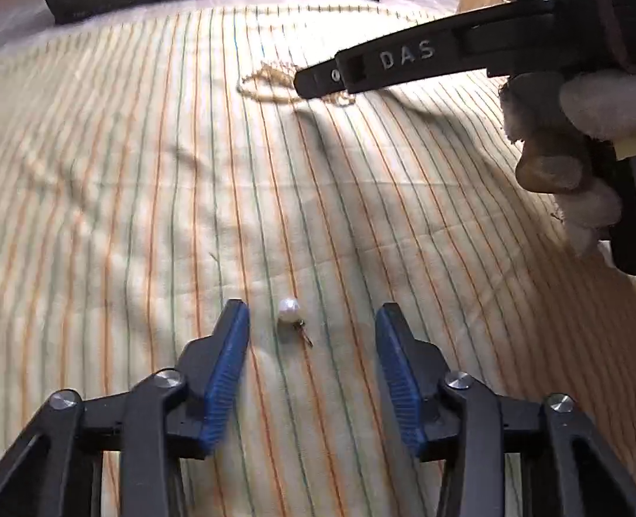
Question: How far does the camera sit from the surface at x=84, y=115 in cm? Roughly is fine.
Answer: 17 cm.

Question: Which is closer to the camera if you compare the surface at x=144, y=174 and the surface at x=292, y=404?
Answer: The surface at x=292, y=404.

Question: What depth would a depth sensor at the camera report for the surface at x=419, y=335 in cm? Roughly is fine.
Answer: 14 cm.

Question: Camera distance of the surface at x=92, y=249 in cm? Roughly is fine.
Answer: 13 cm.

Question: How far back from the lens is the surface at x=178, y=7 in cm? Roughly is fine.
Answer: 26 cm.

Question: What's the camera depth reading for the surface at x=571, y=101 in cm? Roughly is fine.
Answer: 9 cm.

